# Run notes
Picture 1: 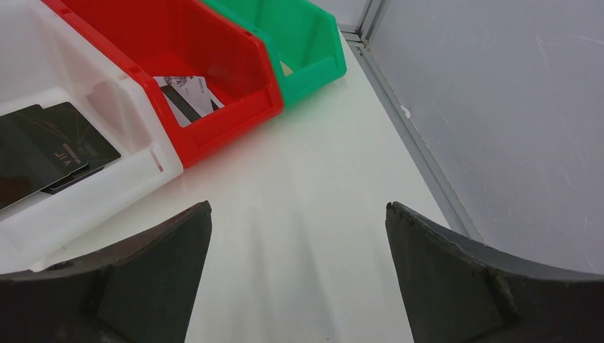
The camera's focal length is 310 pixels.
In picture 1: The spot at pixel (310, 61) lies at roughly 39.5 cm from the camera.
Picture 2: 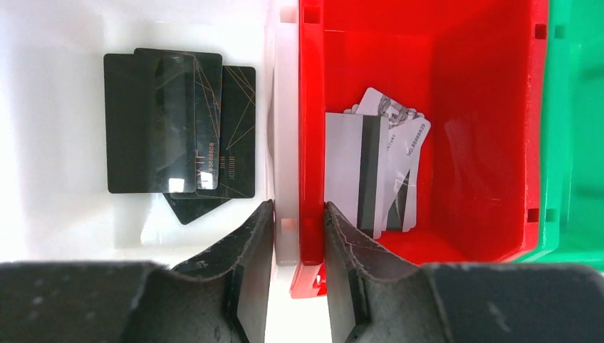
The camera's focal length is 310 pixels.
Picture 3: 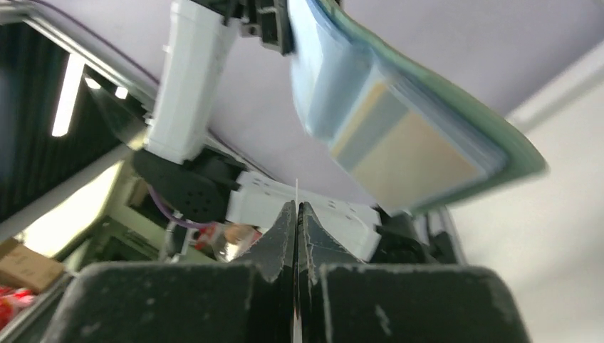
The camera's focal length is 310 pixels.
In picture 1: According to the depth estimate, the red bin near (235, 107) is 26.6 cm from the camera.
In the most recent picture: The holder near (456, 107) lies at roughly 12.7 cm from the camera.
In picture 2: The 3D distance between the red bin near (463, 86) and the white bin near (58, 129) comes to 26.5 cm.
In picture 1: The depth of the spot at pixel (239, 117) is 27.1 cm.
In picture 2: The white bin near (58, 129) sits 18.8 cm from the camera.
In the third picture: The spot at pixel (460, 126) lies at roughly 12.9 cm from the camera.
